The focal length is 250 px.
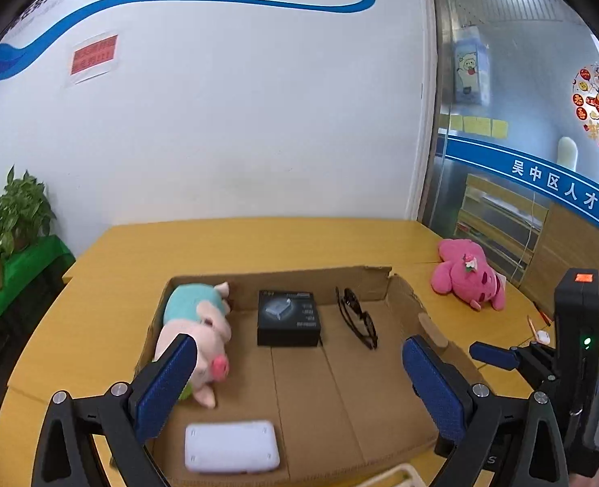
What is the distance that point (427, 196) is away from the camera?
1071 mm

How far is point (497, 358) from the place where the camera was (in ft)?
0.51

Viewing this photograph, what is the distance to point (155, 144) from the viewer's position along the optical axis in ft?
2.46

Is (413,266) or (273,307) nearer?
(273,307)

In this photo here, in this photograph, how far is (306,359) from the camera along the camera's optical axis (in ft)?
1.20

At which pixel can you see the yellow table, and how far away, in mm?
(263,243), 752 mm

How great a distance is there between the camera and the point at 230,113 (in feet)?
2.54

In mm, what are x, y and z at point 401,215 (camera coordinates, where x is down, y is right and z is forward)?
(-138, 485, 1118)

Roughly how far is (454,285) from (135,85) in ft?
3.98

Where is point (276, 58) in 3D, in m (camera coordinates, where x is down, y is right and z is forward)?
(-0.672, -0.083, 0.716)

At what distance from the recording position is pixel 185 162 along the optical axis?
2.661ft

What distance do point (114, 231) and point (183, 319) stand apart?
29.91 inches

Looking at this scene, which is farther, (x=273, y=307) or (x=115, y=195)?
(x=115, y=195)

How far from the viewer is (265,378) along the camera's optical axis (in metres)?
0.33

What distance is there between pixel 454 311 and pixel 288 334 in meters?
0.42

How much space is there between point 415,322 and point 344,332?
13.3 cm

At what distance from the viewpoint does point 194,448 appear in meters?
0.19

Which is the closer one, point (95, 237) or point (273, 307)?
point (273, 307)
